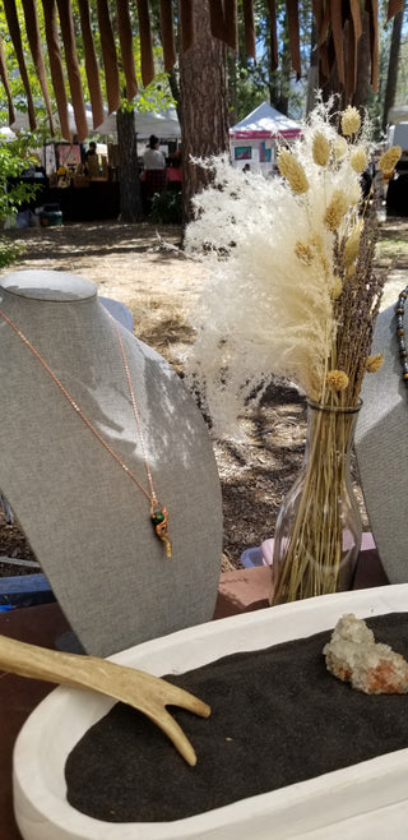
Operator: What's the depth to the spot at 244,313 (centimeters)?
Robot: 99.4 centimeters.
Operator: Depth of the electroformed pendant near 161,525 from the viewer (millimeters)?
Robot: 1054 millimeters.
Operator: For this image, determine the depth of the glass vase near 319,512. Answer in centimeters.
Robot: 104.2 centimeters.
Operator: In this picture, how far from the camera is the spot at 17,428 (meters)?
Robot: 0.989 meters.
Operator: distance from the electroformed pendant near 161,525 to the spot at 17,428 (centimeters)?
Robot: 17.1 centimeters.
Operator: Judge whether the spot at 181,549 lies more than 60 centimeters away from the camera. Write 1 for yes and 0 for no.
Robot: 1
